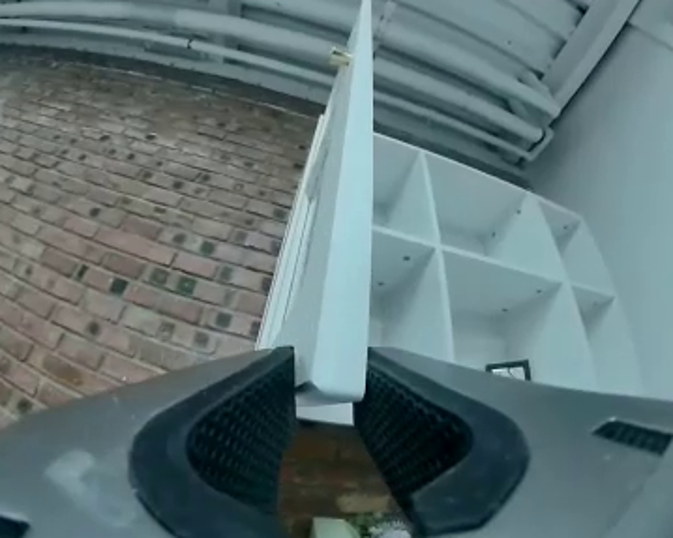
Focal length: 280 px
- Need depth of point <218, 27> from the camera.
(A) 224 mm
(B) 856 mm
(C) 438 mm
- B
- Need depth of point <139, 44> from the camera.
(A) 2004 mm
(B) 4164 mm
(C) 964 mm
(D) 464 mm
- C
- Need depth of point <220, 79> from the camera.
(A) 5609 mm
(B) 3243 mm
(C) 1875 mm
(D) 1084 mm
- D
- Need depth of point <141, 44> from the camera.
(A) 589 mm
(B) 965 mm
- B
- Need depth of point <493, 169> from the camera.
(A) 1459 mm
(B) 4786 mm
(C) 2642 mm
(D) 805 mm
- A
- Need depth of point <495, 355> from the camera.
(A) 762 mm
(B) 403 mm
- A
